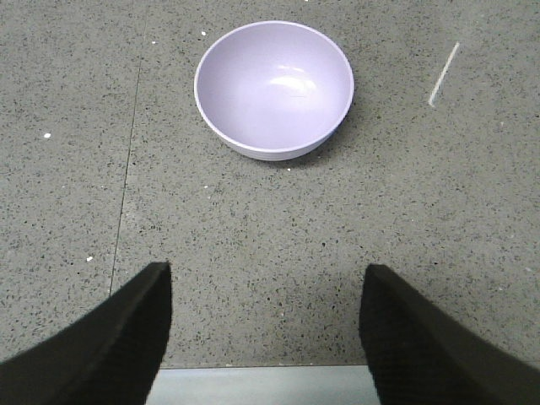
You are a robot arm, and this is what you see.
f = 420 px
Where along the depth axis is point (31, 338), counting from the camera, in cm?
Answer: 32.3 cm
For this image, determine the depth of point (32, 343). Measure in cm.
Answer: 32.1 cm
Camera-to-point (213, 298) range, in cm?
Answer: 33.2 cm
